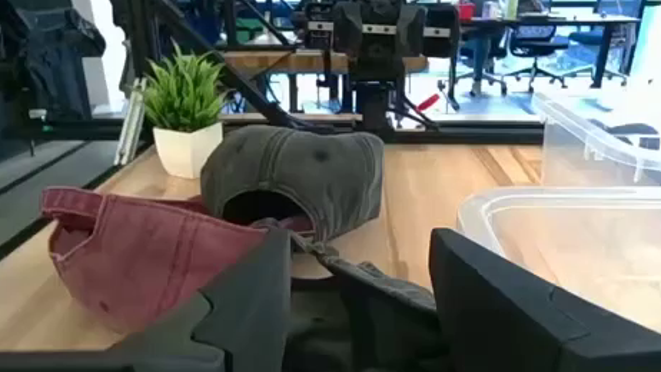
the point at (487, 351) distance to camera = 77 mm
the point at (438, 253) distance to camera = 98 mm
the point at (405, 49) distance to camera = 536 mm
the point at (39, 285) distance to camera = 411 mm
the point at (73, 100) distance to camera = 905 mm
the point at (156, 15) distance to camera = 718 mm
